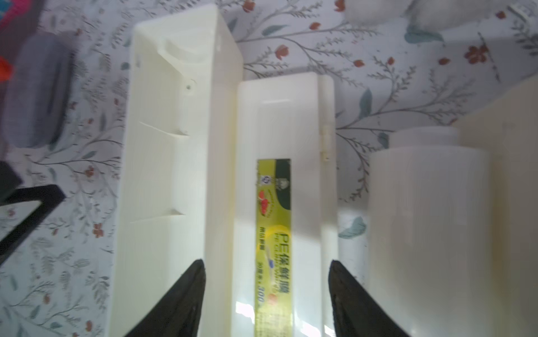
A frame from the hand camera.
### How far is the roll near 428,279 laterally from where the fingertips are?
right 3.8 in

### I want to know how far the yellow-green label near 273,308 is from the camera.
approximately 5.8 in

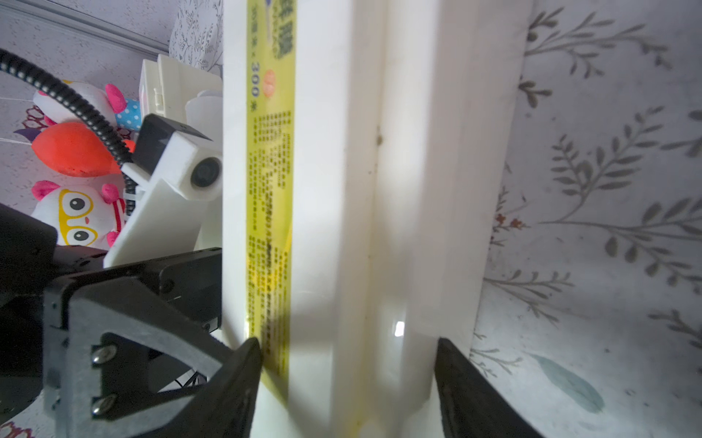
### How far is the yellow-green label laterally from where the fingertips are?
left 1.1 in

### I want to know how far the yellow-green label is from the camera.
approximately 3.2 in

